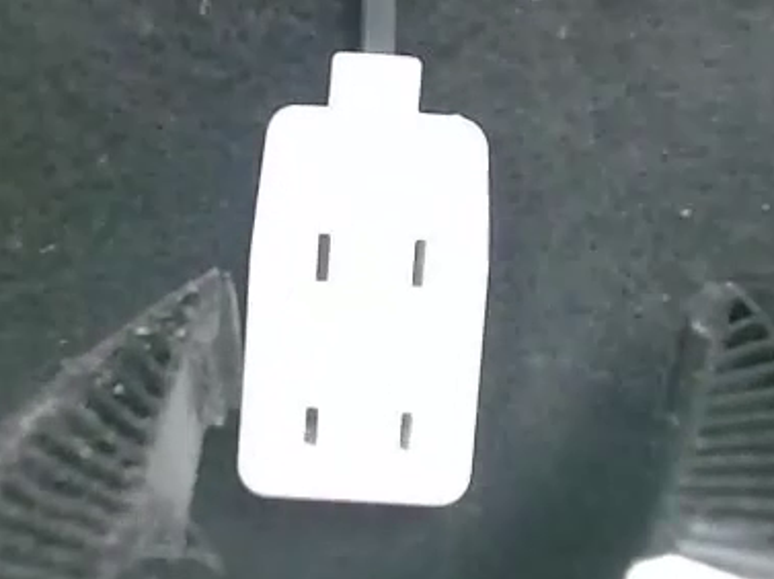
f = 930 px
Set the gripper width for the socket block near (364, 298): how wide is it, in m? About 0.032 metres.
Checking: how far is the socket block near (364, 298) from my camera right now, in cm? About 12.4 centimetres from the camera.
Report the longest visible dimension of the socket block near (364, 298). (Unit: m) That's around 0.060 metres.
